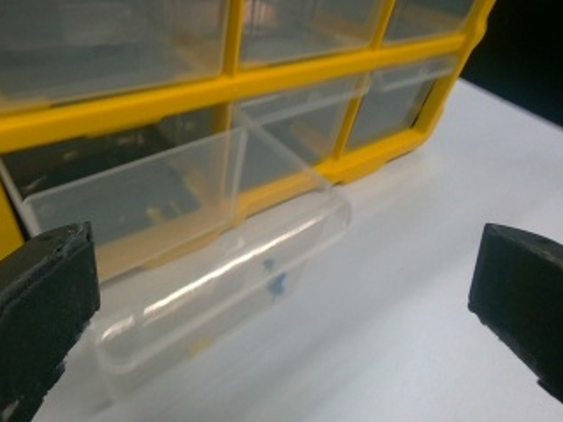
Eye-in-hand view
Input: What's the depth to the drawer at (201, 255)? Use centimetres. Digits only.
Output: 26.6
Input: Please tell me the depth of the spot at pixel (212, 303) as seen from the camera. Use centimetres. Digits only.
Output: 13.3
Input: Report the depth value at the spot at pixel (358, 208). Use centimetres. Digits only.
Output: 33.9
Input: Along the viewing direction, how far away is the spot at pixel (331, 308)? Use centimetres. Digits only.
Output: 25.8
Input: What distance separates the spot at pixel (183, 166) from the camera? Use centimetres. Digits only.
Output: 19.4
